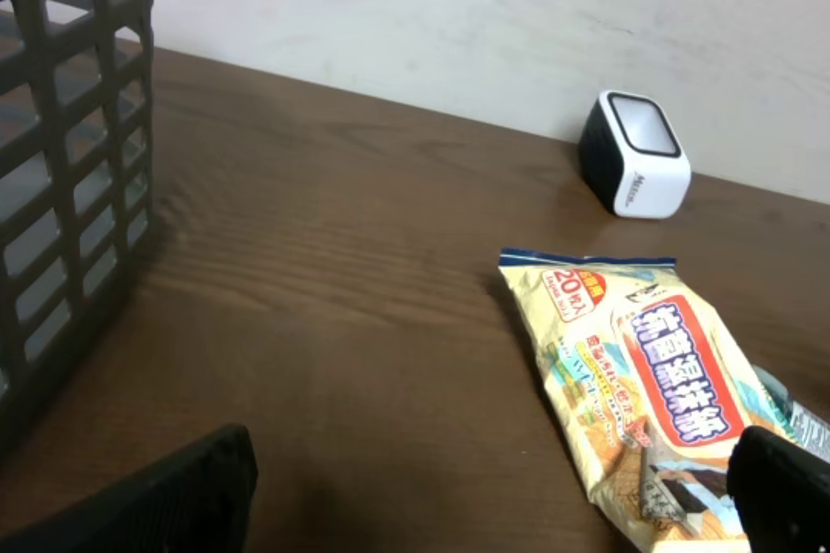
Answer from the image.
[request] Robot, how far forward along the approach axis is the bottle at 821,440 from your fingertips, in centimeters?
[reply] 13.1
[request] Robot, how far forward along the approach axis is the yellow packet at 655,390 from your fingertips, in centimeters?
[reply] 14.4
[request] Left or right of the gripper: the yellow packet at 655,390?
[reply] right
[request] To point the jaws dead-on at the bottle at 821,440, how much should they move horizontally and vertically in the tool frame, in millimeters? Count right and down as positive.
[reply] [+180, +125]
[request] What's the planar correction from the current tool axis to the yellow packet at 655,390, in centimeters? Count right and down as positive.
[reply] [+9.0, +10.2]
